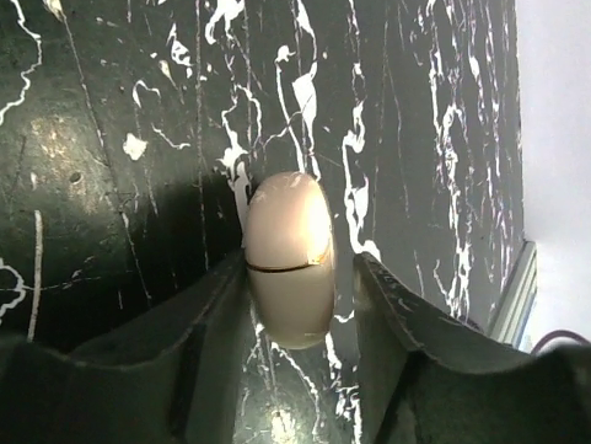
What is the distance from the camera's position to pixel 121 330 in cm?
8.5

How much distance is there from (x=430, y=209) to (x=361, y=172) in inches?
3.87

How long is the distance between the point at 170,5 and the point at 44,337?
87 mm

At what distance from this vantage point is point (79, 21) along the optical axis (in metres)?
0.106

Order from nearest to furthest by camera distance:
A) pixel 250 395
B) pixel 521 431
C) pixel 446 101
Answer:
pixel 521 431 → pixel 250 395 → pixel 446 101

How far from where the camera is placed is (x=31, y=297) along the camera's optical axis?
102 millimetres

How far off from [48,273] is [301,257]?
5.7cm

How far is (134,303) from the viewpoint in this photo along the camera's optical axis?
12.3 cm

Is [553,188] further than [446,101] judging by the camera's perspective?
Yes

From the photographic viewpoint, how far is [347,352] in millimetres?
218

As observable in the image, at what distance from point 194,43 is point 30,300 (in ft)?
0.258

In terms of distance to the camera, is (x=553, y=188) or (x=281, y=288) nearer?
(x=281, y=288)

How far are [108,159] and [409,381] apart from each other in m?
0.085

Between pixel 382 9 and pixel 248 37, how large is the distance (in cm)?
10.8

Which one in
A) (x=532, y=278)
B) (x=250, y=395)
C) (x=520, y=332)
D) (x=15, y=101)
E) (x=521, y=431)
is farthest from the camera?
(x=532, y=278)

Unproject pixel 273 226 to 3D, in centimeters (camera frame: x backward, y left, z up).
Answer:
(-12.4, 0.6, -0.1)

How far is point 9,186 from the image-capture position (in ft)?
0.316

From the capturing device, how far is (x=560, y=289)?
66.9cm

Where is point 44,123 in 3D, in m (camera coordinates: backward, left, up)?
(-0.101, 0.053, 0.021)

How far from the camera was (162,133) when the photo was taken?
0.416 ft

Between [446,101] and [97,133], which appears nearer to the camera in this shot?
[97,133]

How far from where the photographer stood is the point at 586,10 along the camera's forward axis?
50.9cm

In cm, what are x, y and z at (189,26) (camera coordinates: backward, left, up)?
(-13.1, 2.9, 5.4)
